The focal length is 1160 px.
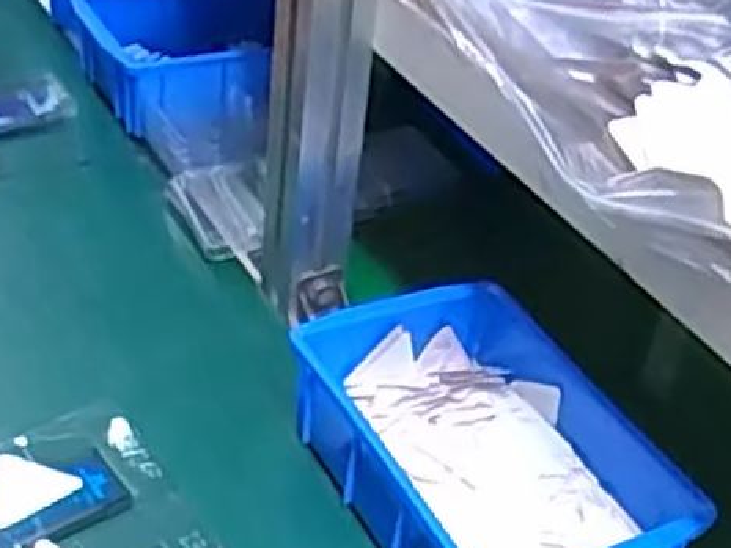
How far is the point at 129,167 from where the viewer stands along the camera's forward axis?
0.842 meters

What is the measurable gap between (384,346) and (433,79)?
0.500 feet

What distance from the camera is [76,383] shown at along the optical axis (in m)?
0.650

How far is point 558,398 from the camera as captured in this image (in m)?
0.621

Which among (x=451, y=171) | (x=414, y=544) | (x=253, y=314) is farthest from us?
(x=451, y=171)

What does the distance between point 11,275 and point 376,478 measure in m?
0.305

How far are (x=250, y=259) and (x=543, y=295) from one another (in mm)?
260

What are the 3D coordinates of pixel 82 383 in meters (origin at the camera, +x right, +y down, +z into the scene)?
(-0.159, 0.062, 0.650)

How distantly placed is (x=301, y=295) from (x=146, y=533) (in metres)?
0.194

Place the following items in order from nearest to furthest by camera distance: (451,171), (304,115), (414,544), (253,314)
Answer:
(414,544), (304,115), (253,314), (451,171)

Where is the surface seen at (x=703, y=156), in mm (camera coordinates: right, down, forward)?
(125, -44, 429)

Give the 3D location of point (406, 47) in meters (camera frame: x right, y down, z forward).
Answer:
(0.023, -0.124, 0.640)

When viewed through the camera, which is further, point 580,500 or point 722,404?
point 722,404

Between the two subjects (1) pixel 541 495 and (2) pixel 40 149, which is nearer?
(1) pixel 541 495

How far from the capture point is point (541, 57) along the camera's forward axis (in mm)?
475

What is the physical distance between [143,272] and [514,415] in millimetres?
266

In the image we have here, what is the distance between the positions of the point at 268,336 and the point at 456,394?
0.430 feet

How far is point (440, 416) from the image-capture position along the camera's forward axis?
624 mm

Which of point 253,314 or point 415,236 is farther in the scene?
point 415,236

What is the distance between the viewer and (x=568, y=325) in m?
0.916

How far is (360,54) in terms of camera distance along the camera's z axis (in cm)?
63.8

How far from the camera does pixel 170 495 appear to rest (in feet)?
1.921

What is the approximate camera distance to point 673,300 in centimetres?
47.7
